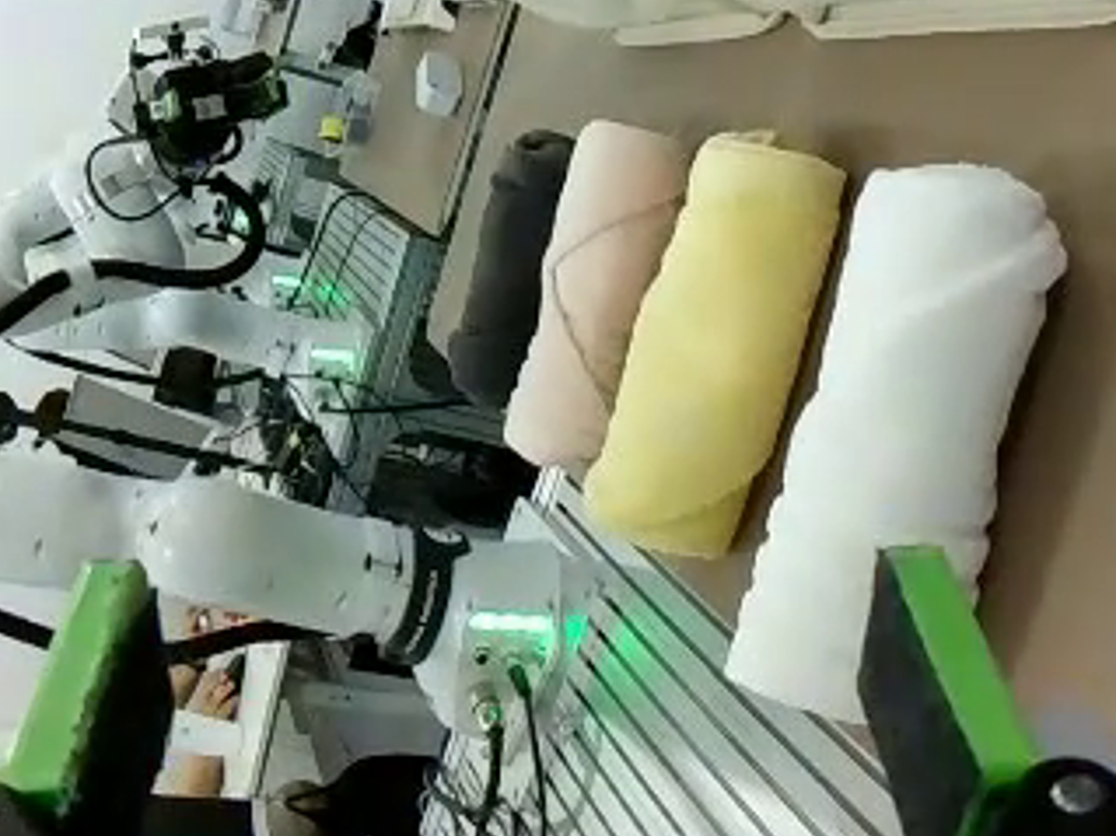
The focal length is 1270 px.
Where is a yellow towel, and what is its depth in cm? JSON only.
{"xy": [722, 327], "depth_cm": 61.5}
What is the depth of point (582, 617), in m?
1.093
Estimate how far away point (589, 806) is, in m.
0.984
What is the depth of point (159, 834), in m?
1.289
